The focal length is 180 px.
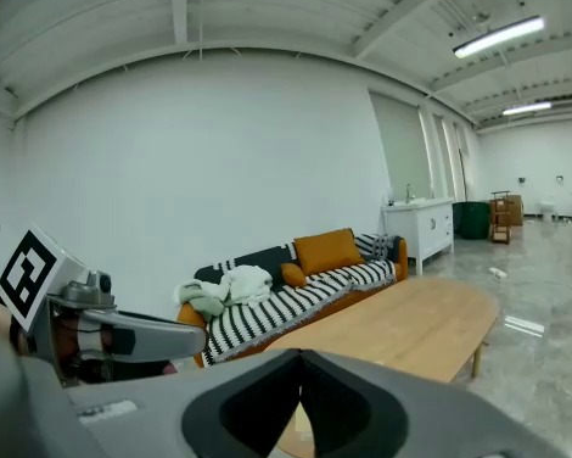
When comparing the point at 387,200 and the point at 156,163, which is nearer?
the point at 156,163

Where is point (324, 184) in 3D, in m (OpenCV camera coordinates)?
(0.375, -0.448, 1.807)

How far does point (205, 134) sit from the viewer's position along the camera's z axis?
1.453 m

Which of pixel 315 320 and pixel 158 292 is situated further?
pixel 158 292

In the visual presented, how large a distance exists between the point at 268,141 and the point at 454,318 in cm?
177.1

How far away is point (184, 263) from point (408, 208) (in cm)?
217.8

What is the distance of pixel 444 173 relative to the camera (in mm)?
2661

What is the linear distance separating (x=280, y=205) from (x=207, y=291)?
953 millimetres

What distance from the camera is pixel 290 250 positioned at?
1606 millimetres

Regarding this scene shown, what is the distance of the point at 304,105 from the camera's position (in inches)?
68.98

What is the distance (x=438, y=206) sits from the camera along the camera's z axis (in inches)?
70.45

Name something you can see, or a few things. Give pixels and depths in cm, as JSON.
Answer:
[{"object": "table", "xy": [422, 323], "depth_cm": 47.2}]

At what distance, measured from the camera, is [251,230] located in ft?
5.145

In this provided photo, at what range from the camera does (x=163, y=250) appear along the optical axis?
1.339m

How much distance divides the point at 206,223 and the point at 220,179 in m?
0.376

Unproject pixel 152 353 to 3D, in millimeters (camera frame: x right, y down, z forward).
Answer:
(-92, 79, 93)

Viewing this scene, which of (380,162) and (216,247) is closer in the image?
(216,247)

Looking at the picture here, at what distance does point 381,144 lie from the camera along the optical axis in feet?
6.864
